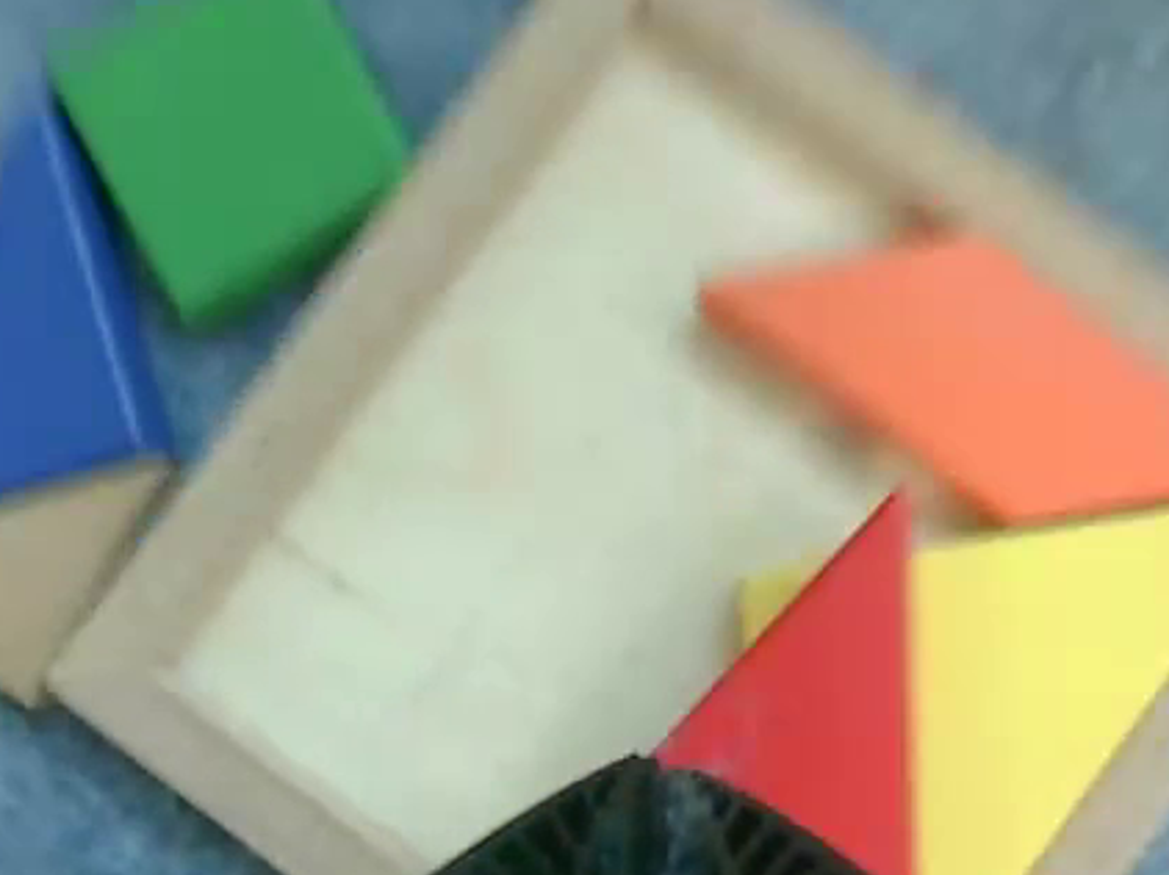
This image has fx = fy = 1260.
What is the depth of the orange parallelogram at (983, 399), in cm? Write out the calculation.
Real span ≈ 3.3 cm
Edges: (930, 476), (1059, 292)
Span in the image = √((1059 - 930)² + (476 - 292)²) = 225 px
Depth = focal length · real span / span in the image = 1260 · 3.3 / 225 = 18.5 cm
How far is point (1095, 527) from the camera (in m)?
0.177
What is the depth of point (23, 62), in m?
0.201
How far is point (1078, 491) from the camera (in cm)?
17.8
